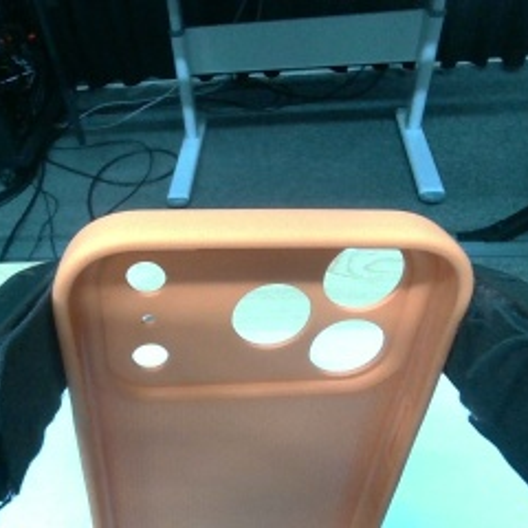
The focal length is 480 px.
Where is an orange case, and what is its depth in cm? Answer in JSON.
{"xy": [236, 436], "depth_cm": 10.2}
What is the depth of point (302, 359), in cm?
9.4
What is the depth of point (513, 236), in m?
1.213
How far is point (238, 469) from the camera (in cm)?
11.0
